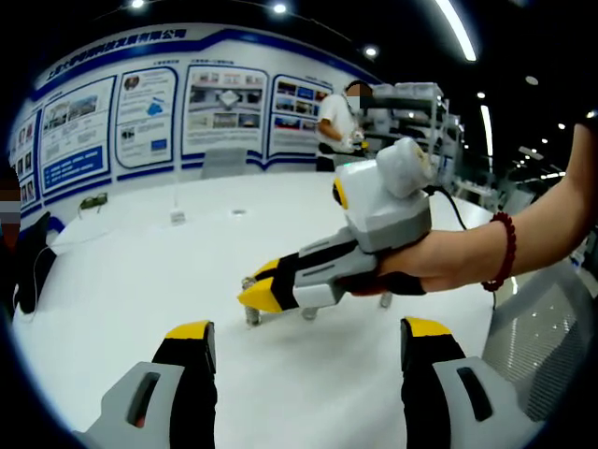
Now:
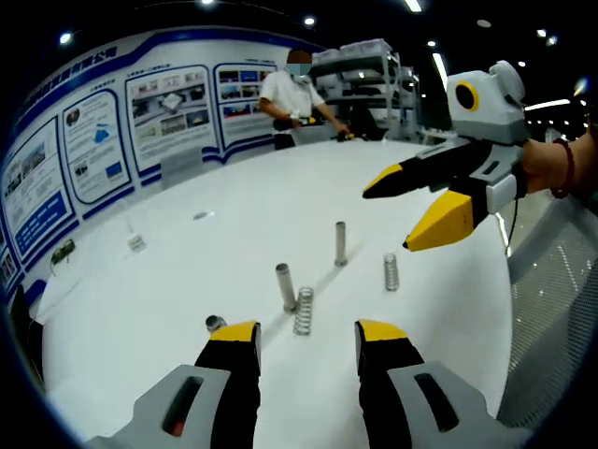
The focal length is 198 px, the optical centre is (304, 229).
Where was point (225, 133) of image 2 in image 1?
[272, 142]
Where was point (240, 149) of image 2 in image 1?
[282, 160]
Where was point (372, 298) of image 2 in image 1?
[366, 308]
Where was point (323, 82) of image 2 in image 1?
[374, 115]
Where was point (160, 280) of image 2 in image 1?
[194, 252]
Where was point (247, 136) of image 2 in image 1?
[291, 150]
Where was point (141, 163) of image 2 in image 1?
[186, 147]
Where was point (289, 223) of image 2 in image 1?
[315, 237]
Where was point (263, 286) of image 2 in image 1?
hidden
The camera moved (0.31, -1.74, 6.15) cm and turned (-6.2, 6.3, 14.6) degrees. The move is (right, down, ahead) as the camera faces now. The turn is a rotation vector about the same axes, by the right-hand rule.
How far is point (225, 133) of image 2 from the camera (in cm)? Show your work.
Match in image 1: (272, 142)
Lens distortion: too large to triangulate
Depth by eye ≈ 200.5 cm
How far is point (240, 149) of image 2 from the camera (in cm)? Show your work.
Match in image 1: (282, 160)
Lens distortion: too large to triangulate
Depth by eye ≈ 223.4 cm
